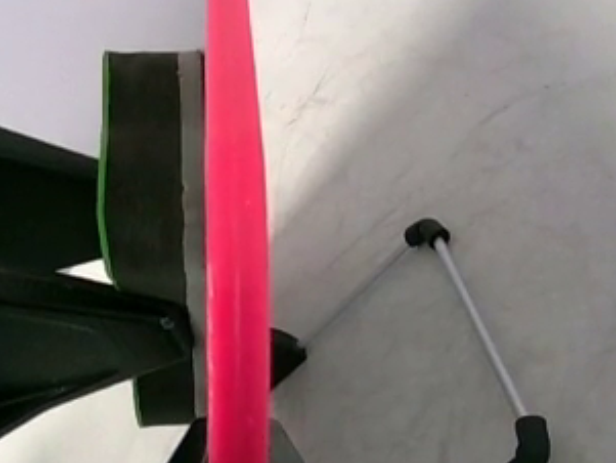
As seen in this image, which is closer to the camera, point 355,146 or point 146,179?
point 146,179

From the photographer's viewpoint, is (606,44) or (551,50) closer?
(606,44)

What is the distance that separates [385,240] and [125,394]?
25.6cm

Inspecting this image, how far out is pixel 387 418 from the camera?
1.140ft

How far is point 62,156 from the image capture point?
152 millimetres

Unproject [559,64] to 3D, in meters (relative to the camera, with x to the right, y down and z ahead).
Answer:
(0.113, -0.074, 0.385)

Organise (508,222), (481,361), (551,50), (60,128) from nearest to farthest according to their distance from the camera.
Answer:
(481,361)
(508,222)
(551,50)
(60,128)

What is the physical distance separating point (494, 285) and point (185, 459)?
24.8cm

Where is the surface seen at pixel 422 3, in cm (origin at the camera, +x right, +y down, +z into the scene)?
(6.9, -13.7, 51.7)

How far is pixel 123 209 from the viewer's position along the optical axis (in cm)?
13.1

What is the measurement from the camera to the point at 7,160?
0.15 metres

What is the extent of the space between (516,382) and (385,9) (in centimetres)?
31.7

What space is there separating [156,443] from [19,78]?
445 millimetres

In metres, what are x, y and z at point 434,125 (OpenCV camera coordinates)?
(0.066, -0.054, 0.438)

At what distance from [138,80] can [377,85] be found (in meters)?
0.39

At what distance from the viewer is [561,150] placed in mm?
355

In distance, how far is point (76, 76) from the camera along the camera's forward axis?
31.82 inches

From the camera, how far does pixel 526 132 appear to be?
0.38 metres

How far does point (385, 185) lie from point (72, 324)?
0.33 m

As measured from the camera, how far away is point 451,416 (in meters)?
0.32

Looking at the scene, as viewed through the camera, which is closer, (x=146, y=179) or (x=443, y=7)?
(x=146, y=179)

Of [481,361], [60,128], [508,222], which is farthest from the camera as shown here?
[60,128]

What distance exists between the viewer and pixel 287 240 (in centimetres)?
49.6
